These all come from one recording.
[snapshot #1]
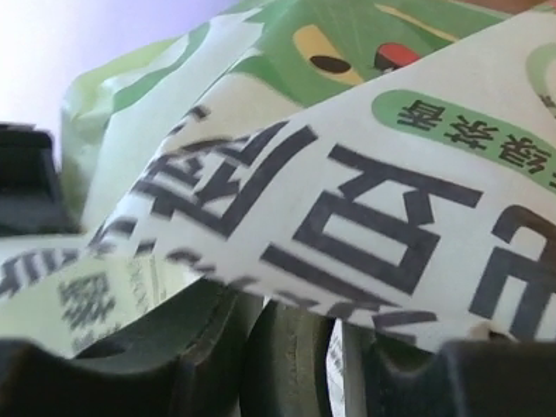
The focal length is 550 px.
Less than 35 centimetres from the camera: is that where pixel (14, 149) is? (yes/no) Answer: yes
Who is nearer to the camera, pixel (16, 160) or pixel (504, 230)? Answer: pixel (504, 230)
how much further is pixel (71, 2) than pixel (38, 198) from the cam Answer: 47.3 centimetres
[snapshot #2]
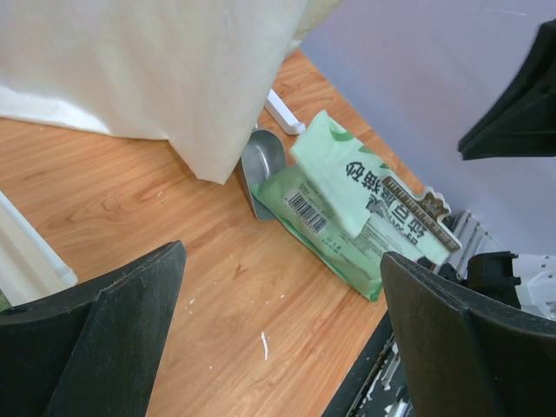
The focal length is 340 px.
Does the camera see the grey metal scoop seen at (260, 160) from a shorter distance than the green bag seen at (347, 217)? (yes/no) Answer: no
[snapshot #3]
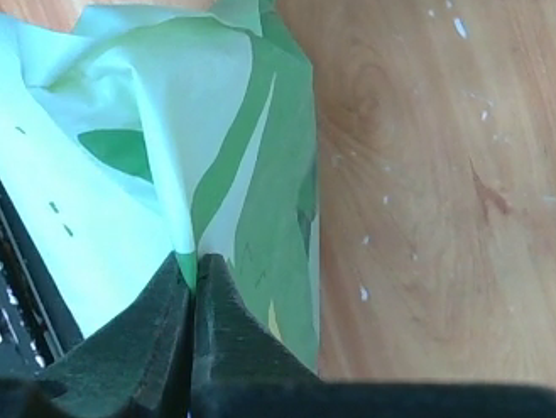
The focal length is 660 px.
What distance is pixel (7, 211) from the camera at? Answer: 33.9 centimetres
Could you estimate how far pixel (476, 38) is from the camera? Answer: 27.7 centimetres
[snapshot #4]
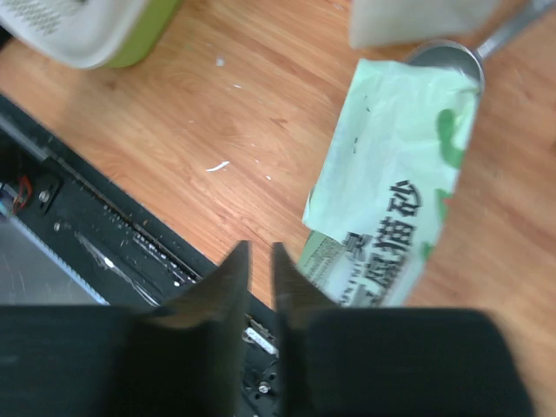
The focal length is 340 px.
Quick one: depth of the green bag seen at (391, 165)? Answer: 26.5 centimetres
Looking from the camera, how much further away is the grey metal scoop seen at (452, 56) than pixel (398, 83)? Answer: 5.5 centimetres
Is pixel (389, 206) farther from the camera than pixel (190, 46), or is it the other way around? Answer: pixel (190, 46)
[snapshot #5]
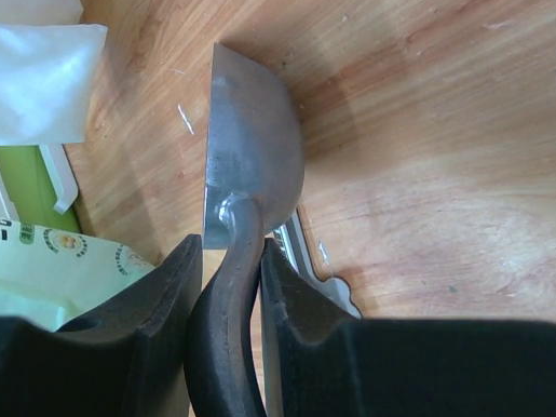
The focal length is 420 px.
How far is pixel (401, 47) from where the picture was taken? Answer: 17.2 centimetres
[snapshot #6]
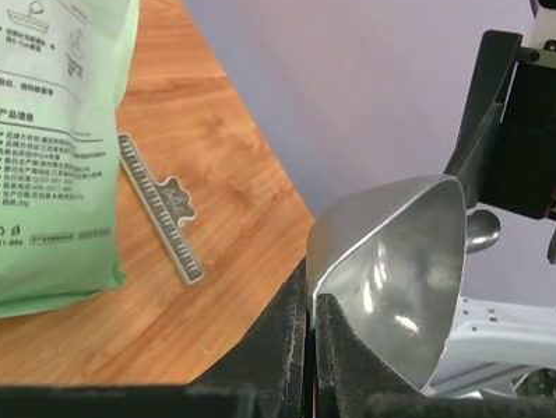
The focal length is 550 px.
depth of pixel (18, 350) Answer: 33.2 centimetres
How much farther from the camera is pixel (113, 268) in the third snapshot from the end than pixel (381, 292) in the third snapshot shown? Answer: 18.5 centimetres
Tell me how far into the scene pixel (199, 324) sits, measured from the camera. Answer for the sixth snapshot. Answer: 47.8 centimetres
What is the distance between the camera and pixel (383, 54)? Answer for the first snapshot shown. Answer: 16.0 centimetres
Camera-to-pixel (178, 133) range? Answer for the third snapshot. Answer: 12.1 centimetres
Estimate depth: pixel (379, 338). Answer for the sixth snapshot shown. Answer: 19.2 centimetres
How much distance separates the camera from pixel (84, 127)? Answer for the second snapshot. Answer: 44.6 centimetres
